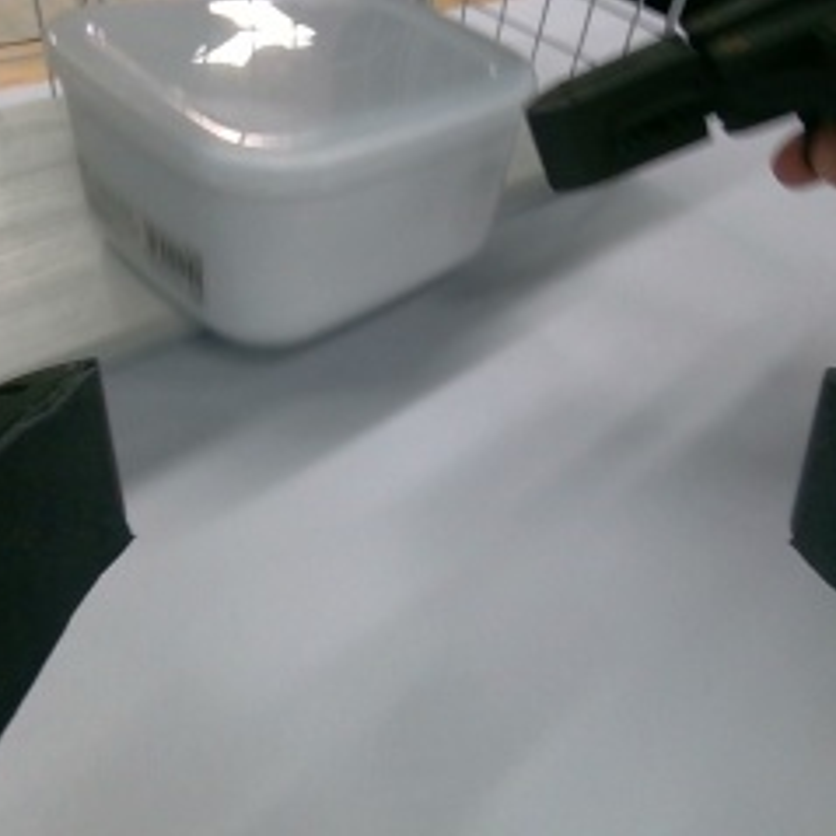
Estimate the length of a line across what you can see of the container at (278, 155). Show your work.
Physical size: about 12.8 cm
Opposite edges: (82, 171), (505, 171)
Apparent size = 505 - 82 = 423 px
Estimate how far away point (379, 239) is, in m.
0.219
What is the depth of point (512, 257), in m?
0.305
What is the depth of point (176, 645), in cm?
17.4
